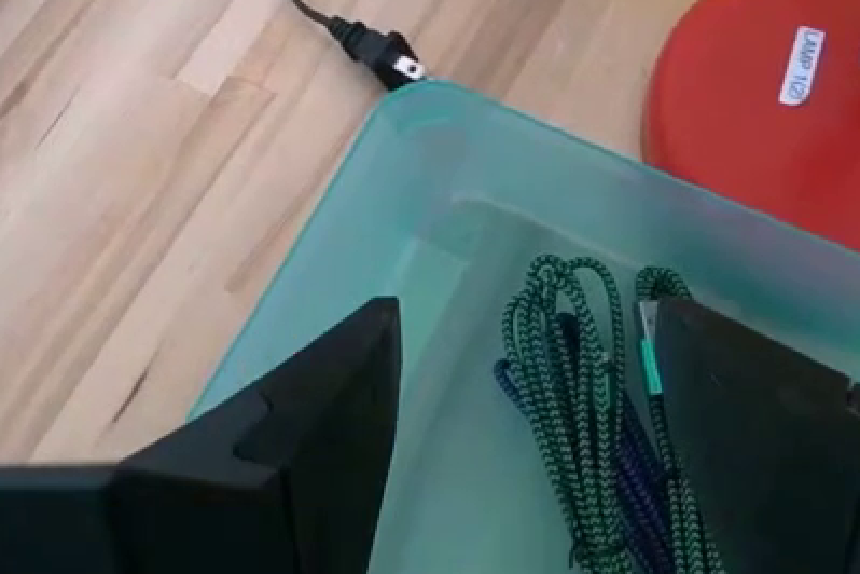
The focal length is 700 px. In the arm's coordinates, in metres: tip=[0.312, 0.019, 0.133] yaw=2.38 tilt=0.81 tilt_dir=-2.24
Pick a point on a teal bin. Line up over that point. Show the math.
Teal bin: pixel (421, 171)
Spot straight below the gripper: (541, 445)
Error right in the image ≈ -0.039 m
Error up in the image ≈ 0.093 m
Image right, in the arm's axes = (cos(yaw), sin(yaw)) = (cos(2.38), sin(2.38)) = (-0.724, 0.690)
Image up, in the arm's axes = (-sin(yaw), cos(yaw)) = (-0.690, -0.724)
Move = error right × image right + error up × image up = -0.039 × (-0.724, 0.690) + 0.093 × (-0.690, -0.724) = (-0.036, -0.094) m
Target = tip + move = (0.312, 0.019) + (-0.036, -0.094) = (0.276, -0.075) m
Distance to move = √((-0.036)² + (-0.094)²) = 0.101 m
Lined up before the move (within 0.02 m)? 0.101 ≥ 0.02, so no
